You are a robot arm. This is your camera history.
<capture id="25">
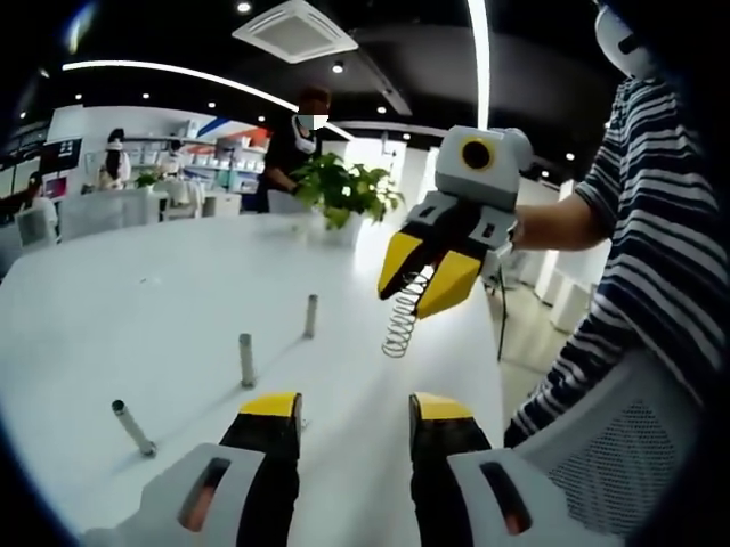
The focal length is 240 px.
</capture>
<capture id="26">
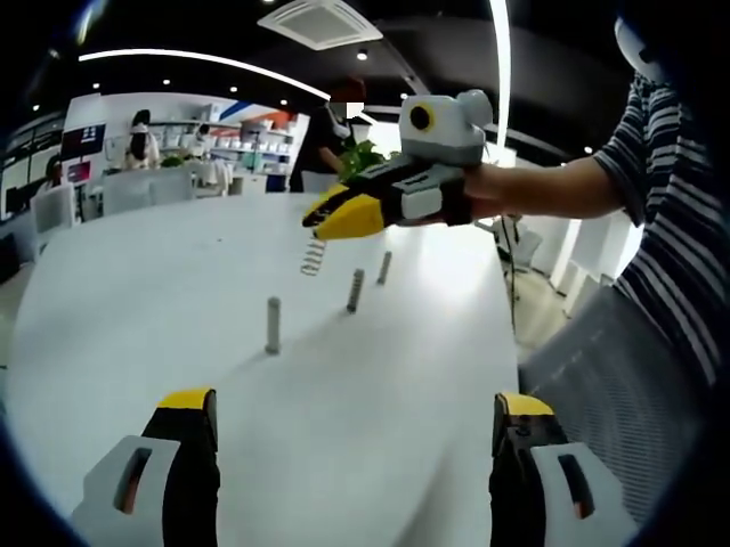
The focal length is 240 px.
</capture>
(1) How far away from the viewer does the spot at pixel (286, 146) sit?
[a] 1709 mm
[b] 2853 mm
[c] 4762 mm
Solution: c
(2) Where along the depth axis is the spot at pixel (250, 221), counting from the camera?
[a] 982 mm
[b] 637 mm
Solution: b
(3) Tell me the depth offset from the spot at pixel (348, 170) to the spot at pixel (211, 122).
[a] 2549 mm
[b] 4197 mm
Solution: a
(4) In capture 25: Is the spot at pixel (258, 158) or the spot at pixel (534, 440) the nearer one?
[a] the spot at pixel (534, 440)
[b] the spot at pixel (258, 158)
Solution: a
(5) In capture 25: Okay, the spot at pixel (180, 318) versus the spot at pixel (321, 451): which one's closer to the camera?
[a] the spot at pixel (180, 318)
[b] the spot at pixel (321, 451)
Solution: b
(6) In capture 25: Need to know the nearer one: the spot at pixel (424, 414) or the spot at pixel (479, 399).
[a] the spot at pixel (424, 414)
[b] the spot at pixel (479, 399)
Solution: a
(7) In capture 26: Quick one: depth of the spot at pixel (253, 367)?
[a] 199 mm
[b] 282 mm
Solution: a
